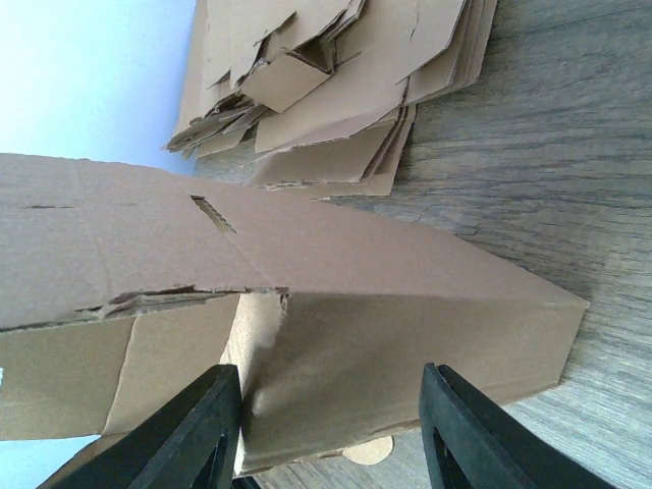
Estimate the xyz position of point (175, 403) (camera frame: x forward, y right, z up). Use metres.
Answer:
(0.071, -0.026, -0.028)

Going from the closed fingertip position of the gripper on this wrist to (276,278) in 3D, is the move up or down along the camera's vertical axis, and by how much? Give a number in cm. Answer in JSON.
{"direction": "up", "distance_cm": 2.7}

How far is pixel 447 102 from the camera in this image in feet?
0.897

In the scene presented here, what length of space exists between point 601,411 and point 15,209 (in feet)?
0.775

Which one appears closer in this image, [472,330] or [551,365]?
[472,330]

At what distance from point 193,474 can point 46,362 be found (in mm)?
111

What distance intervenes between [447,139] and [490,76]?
4.5 cm

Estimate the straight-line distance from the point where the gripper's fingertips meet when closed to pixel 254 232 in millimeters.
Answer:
46

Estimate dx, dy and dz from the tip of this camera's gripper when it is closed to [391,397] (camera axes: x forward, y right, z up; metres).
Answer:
(0.016, 0.017, -0.009)

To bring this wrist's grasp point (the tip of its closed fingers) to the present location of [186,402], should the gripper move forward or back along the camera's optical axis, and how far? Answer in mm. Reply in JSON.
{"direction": "back", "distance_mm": 24}

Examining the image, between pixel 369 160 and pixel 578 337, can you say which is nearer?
pixel 578 337

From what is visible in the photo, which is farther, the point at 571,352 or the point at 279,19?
the point at 279,19

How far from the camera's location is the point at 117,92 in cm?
62.1

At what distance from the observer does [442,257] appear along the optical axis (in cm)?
16.8

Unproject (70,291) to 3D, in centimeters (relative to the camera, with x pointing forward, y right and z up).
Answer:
(6.1, -3.9, -0.7)

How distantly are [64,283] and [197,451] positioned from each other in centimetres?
3.5

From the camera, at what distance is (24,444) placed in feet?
1.975

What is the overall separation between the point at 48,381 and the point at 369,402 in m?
0.121

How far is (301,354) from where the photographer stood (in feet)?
0.285

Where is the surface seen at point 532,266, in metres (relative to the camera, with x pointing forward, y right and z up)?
(0.217, 0.114, -0.012)

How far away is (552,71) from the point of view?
0.221 m

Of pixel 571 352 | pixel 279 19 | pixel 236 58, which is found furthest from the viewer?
pixel 236 58

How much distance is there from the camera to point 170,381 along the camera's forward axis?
0.184 meters

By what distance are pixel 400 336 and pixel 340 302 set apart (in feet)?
0.086

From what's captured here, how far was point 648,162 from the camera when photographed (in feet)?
0.597

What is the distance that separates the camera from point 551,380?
0.625ft

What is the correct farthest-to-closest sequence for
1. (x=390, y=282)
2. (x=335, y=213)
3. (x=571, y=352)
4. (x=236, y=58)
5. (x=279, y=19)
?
(x=236, y=58), (x=279, y=19), (x=571, y=352), (x=335, y=213), (x=390, y=282)
